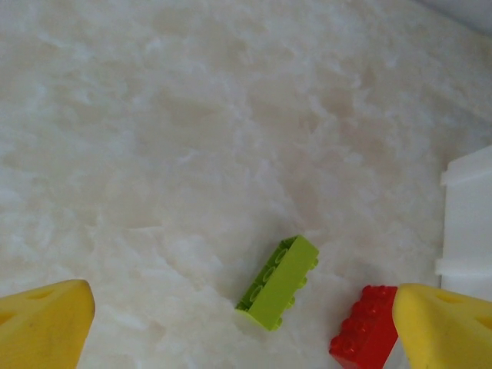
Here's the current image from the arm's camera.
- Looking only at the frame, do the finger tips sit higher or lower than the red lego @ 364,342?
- The finger tips are higher in the frame.
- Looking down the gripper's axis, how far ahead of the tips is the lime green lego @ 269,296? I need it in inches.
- The lime green lego @ 269,296: 3 inches.
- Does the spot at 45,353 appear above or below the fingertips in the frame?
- The spot at 45,353 appears below the fingertips in the frame.
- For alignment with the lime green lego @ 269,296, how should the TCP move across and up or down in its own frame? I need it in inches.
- Move the gripper 1 inch to the right and 3 inches down.
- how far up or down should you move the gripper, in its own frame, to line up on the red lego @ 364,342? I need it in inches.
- The gripper's vertical error to the red lego @ 364,342, expressed in its own frame, is 4 inches down.
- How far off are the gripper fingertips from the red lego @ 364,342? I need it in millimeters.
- I'd put it at 151 millimeters.
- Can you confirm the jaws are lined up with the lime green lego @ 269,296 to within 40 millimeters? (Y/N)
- N
